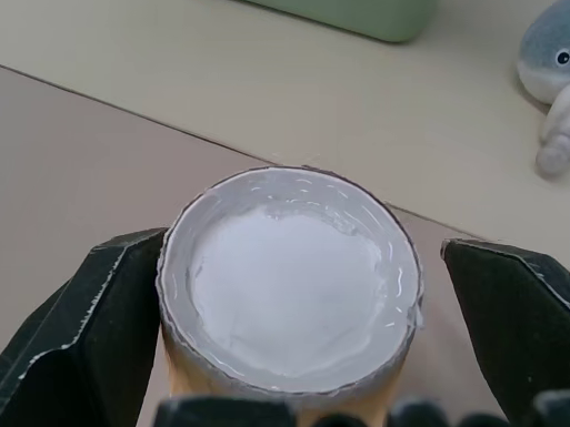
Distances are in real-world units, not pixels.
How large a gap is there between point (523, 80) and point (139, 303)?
0.856ft

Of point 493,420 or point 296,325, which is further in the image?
point 296,325

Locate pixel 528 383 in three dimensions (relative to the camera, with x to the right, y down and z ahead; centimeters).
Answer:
(3.9, 2.7, 7.0)

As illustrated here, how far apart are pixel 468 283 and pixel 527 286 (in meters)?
0.018

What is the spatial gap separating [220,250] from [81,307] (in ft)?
0.096

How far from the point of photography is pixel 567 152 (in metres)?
0.230

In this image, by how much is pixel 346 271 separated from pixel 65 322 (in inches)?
1.99

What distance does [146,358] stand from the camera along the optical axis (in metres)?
0.081

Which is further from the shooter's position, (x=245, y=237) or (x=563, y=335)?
(x=245, y=237)

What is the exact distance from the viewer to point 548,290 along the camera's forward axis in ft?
0.222

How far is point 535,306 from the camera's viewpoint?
0.069 meters

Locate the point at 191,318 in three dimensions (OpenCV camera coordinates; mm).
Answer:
(-16, 18, 73)

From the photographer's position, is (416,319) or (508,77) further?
(508,77)

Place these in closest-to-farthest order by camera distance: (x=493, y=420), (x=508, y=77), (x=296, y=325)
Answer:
(x=493, y=420)
(x=296, y=325)
(x=508, y=77)

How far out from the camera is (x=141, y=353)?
7.9 cm

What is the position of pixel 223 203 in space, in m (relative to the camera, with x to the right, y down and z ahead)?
(-0.013, -0.002, 0.090)

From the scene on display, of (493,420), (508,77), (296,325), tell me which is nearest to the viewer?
(493,420)

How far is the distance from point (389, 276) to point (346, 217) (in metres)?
0.016

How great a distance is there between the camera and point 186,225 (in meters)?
0.084

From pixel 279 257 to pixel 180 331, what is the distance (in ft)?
0.080

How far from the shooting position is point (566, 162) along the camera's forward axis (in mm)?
234

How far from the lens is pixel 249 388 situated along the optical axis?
6.6cm

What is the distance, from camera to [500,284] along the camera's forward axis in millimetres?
78
